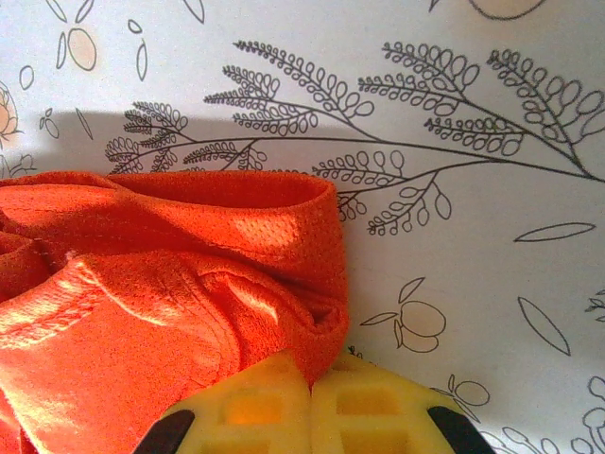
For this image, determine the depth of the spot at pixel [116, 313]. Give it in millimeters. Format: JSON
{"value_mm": 91}
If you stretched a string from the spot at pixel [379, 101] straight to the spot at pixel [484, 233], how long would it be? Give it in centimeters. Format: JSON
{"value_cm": 2.9}
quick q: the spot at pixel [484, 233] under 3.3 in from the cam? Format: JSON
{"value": true}
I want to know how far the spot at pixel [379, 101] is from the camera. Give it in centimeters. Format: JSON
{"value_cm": 6.3}
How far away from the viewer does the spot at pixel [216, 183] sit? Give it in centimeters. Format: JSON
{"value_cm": 8.3}
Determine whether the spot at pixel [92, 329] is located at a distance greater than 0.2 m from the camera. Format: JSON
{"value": false}
